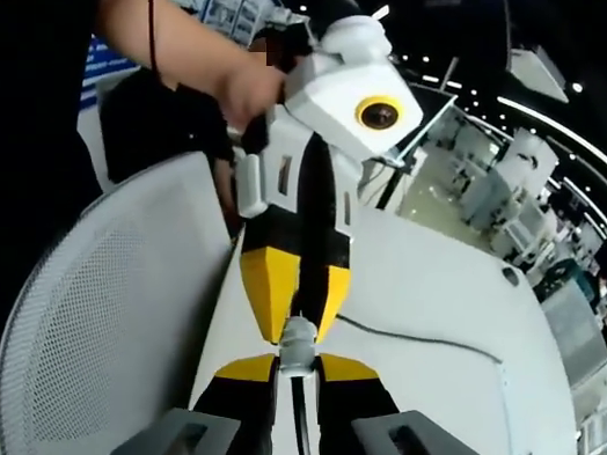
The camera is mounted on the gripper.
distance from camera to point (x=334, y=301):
14.1 centimeters
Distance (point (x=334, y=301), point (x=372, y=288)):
31.3 centimeters
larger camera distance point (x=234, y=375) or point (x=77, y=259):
point (x=77, y=259)
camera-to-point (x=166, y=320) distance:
24.9 centimeters
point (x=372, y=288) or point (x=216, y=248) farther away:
point (x=372, y=288)
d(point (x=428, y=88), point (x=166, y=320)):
82.4 centimeters
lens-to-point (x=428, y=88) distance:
57.8 centimeters
